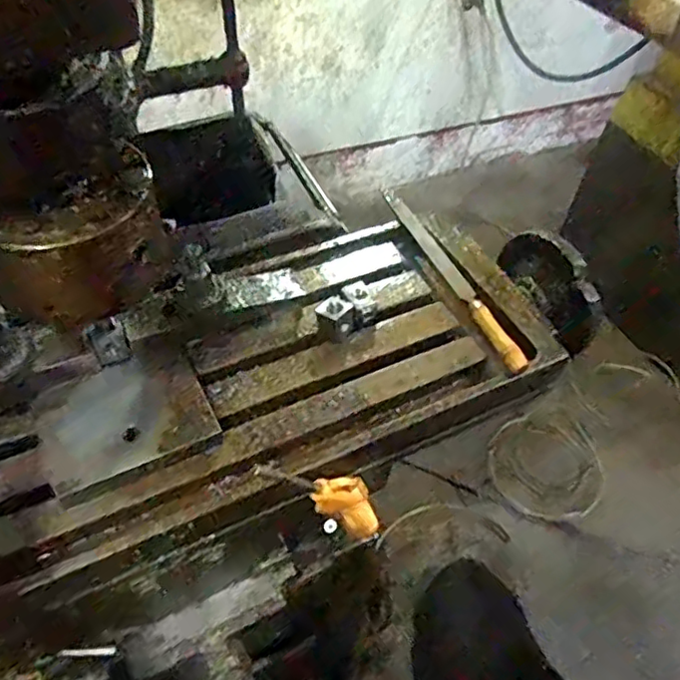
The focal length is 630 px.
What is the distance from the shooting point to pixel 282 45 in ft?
5.332

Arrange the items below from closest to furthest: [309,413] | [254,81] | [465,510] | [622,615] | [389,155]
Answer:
1. [309,413]
2. [622,615]
3. [465,510]
4. [254,81]
5. [389,155]

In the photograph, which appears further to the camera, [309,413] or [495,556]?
[495,556]

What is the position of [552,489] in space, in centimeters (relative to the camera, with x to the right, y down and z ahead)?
(48.5, 34.0, 142.7)

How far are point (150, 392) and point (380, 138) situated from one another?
1.691 m

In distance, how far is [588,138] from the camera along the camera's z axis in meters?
2.288

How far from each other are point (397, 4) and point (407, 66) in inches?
8.39

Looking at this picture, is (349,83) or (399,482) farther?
(349,83)

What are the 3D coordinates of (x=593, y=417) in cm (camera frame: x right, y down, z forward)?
(62.1, 18.9, 153.2)

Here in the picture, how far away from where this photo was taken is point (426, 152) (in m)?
2.150

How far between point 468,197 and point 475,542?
137.9 cm

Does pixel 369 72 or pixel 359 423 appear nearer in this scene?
pixel 359 423

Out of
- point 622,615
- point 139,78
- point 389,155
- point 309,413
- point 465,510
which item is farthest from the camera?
point 389,155

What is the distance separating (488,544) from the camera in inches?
53.46

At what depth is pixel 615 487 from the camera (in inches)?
54.53

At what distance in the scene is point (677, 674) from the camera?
47.15 inches

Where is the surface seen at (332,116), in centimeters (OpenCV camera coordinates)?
(-2.3, -67.4, 188.3)

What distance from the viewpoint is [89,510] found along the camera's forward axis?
469mm

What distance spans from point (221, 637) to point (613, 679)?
0.992m

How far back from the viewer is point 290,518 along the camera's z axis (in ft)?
2.004

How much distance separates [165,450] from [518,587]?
3.499 ft

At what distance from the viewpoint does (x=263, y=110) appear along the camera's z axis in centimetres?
175.6

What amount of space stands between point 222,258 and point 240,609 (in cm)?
34.6
